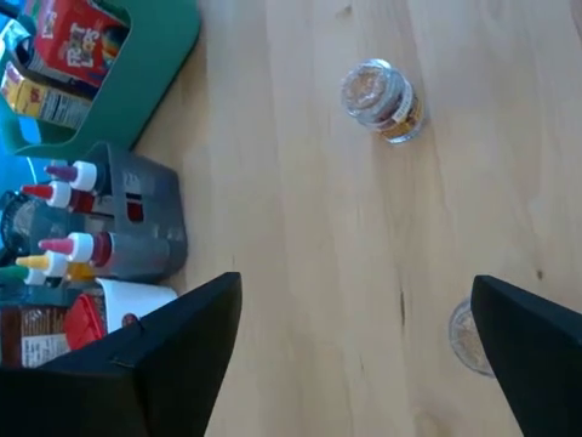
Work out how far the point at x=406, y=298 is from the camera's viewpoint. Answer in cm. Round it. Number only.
26
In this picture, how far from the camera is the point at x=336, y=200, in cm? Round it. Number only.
31
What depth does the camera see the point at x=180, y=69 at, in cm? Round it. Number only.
49
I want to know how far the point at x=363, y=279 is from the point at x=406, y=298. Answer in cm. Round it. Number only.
4
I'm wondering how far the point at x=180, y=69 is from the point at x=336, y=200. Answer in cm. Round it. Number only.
30
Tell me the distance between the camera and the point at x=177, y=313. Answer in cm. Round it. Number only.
8
